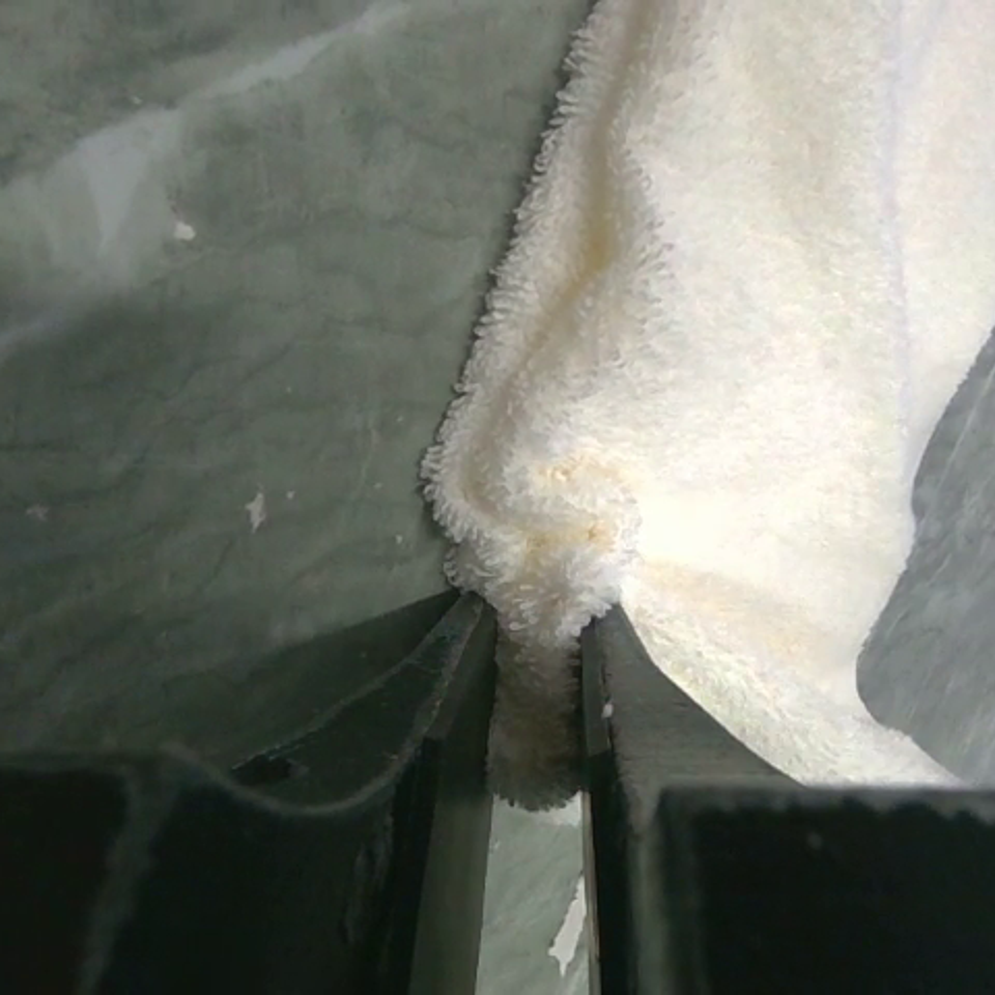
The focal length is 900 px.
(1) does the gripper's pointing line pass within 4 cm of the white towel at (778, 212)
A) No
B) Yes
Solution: A)
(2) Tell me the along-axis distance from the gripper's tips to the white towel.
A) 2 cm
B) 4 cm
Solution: B)
